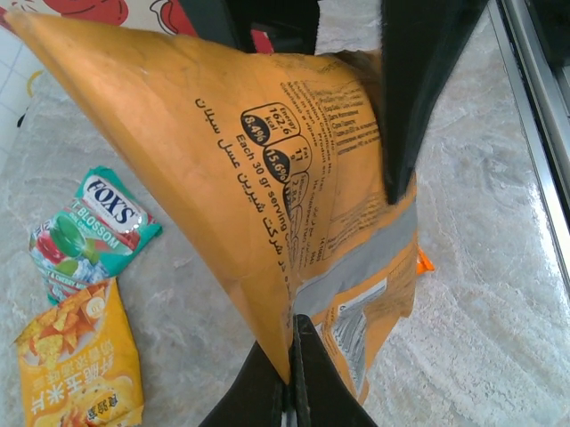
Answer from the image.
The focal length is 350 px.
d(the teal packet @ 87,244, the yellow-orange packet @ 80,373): 129 millimetres
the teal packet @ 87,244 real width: 132 millimetres
